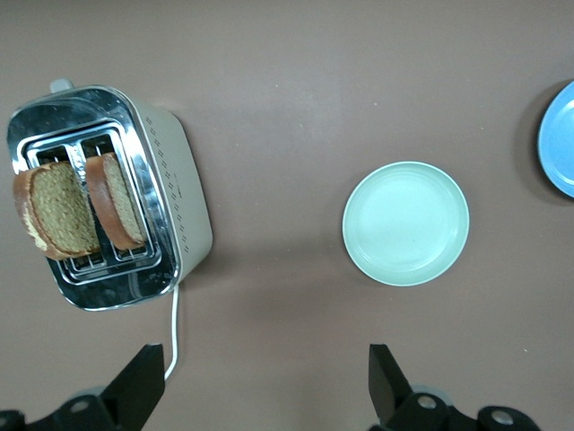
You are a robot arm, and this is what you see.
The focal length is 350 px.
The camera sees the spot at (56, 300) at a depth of 0.60 m.
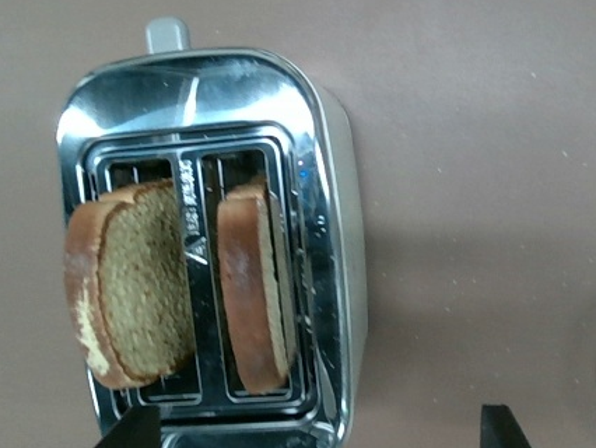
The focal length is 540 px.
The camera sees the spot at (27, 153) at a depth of 0.51 m.
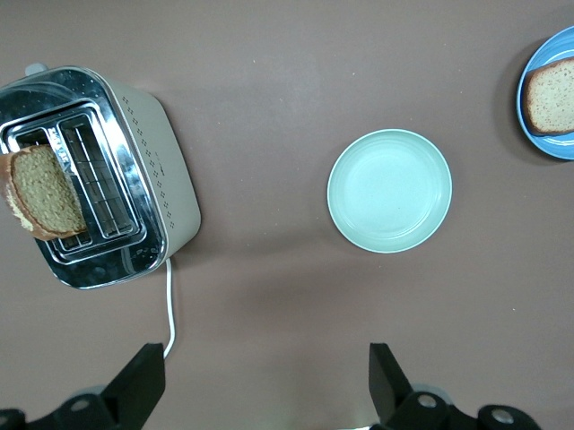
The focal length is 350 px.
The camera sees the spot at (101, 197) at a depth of 0.41 m.
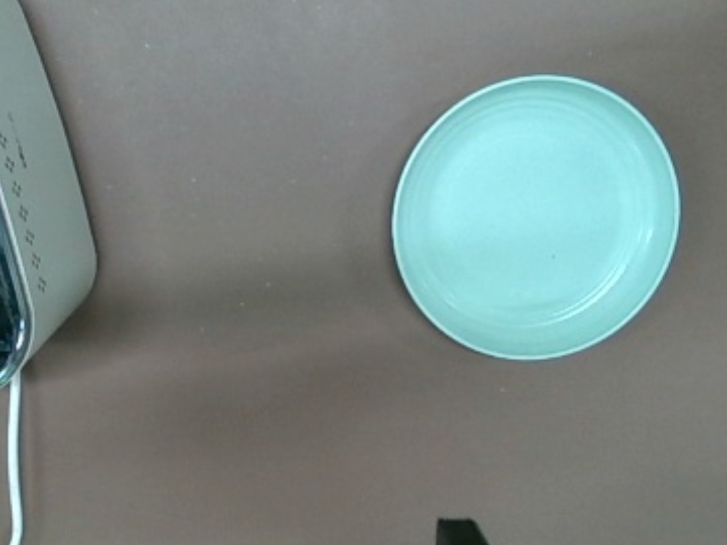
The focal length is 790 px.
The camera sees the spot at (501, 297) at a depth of 0.59 m.
